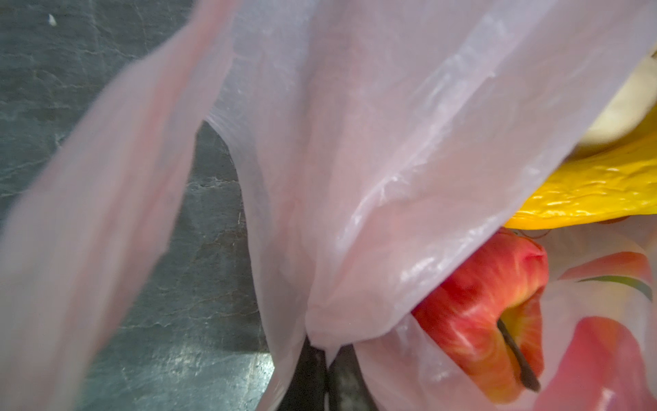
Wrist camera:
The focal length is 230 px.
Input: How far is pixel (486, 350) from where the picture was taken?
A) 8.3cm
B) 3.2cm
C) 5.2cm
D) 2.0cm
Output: A) 8.3cm
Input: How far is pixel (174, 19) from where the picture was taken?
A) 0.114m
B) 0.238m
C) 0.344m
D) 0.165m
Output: A) 0.114m
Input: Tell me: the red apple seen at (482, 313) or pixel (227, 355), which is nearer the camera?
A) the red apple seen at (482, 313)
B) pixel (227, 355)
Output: A) the red apple seen at (482, 313)
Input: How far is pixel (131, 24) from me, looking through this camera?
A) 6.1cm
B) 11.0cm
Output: B) 11.0cm
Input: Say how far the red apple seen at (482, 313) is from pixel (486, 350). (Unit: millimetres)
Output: 13mm
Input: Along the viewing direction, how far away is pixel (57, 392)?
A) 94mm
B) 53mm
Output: A) 94mm
